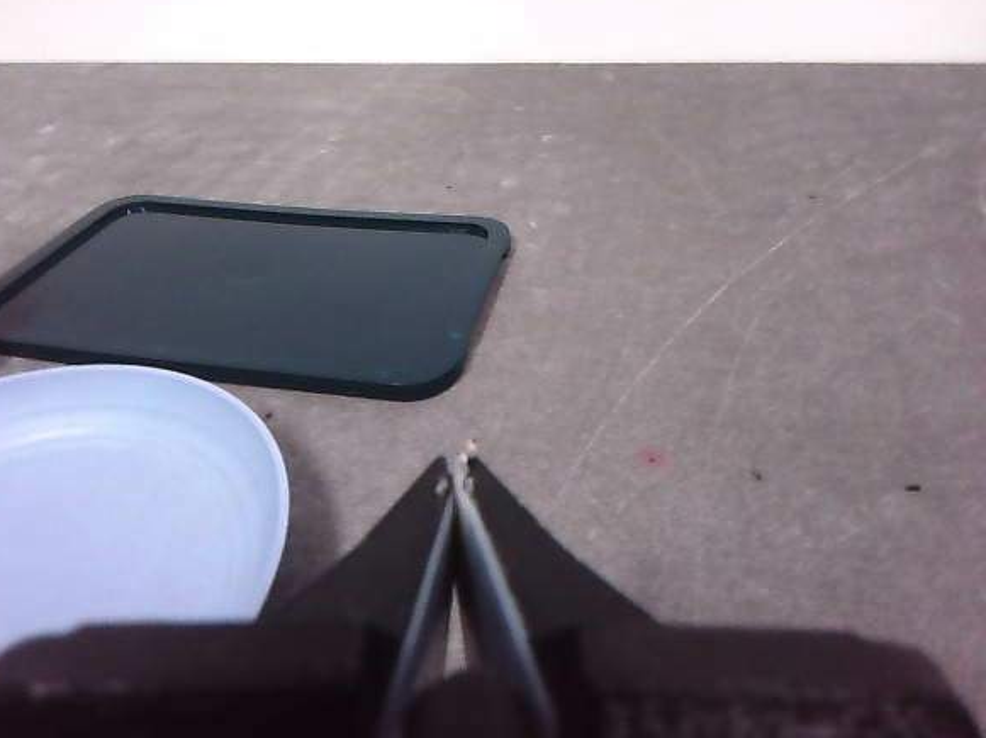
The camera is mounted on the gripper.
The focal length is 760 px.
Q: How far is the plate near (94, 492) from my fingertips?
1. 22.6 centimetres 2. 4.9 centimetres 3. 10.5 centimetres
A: 1
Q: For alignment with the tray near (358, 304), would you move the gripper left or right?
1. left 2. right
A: 1
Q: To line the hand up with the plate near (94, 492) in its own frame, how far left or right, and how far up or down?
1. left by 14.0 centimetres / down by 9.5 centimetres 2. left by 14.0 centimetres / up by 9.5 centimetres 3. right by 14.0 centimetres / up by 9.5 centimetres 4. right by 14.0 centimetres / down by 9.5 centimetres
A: 1
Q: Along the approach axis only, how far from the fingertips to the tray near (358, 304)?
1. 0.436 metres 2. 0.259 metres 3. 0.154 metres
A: 2
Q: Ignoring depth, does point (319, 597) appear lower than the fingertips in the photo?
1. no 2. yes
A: 2
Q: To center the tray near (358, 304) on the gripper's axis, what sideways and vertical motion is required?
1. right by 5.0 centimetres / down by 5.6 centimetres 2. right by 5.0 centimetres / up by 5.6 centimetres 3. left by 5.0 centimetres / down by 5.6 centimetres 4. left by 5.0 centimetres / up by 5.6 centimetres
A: 3
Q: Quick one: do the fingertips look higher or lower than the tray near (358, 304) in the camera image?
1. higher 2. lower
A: 2
